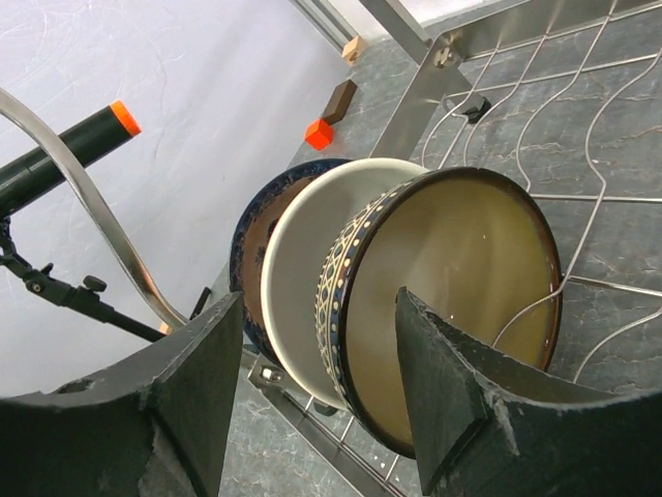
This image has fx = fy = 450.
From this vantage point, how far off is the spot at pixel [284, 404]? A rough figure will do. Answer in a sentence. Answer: That's 351 millimetres.
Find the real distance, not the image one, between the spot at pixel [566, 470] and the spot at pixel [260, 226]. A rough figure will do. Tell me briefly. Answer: Approximately 181 millimetres.
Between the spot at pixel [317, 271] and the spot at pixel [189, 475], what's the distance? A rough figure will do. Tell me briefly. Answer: About 114 millimetres, straight-line.
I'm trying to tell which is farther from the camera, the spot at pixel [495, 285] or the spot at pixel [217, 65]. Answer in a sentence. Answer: The spot at pixel [217, 65] is farther.
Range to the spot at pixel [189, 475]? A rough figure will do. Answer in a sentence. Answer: It's about 87 millimetres away.
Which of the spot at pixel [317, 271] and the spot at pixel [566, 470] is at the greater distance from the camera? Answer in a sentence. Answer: The spot at pixel [317, 271] is more distant.
